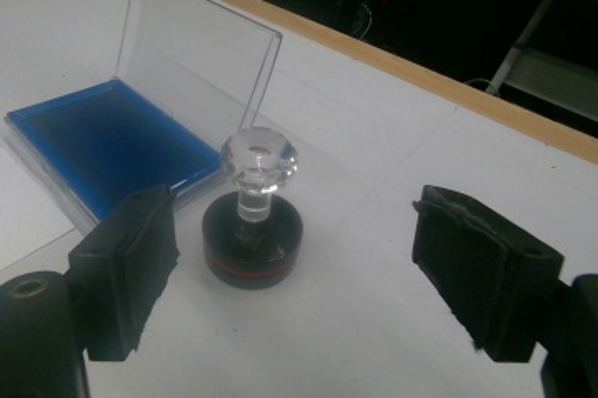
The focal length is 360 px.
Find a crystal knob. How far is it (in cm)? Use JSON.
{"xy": [260, 155], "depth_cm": 15.5}
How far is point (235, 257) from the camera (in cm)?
17.6
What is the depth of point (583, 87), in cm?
128.1
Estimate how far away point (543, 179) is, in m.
0.283
